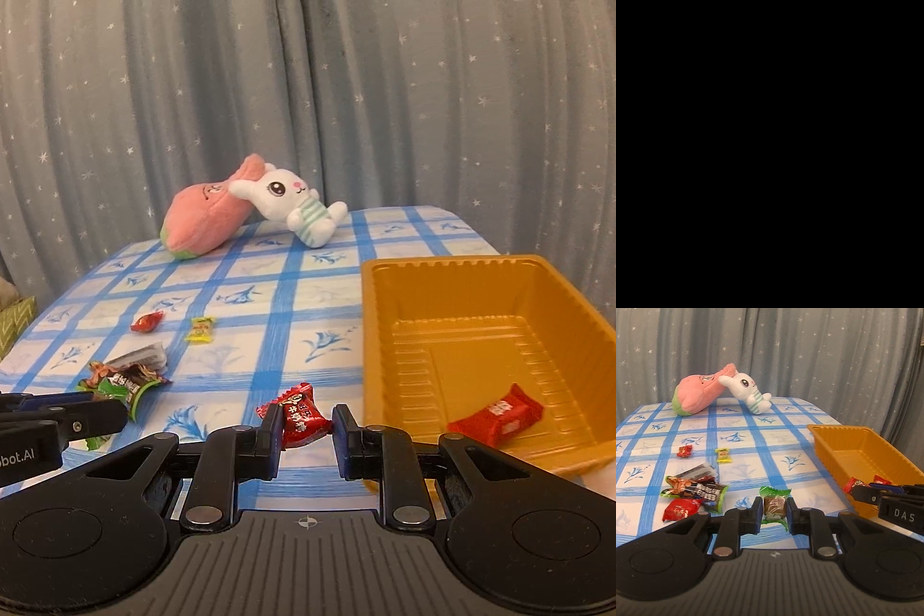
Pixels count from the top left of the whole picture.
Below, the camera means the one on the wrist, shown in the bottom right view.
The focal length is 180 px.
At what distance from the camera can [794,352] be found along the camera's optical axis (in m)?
0.749

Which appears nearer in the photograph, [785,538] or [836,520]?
[836,520]

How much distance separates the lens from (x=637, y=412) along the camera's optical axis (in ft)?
1.794

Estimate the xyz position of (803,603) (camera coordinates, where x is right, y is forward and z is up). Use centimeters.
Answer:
(0.9, 3.7, -4.0)

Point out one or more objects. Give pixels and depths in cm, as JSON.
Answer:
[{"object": "white plush rabbit", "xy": [749, 392], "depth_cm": 52.7}, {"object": "pink plush toy", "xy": [700, 391], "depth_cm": 49.0}, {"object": "starred grey curtain", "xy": [803, 350], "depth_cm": 75.1}]

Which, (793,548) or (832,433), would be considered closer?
(793,548)

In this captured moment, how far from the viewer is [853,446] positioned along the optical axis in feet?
1.509

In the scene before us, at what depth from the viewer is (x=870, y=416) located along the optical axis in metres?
1.061

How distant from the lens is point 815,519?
0.292 ft

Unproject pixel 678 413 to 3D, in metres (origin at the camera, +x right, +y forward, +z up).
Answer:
(-0.307, 0.523, 0.159)

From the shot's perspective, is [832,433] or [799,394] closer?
[832,433]

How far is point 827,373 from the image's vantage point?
2.720 ft

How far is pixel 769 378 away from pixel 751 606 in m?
0.833

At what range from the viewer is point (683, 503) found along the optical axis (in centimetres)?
22.4

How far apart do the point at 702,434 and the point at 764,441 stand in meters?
0.168

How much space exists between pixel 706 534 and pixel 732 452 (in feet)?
1.053

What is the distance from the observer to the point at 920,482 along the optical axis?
28.3 cm

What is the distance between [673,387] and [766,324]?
507mm
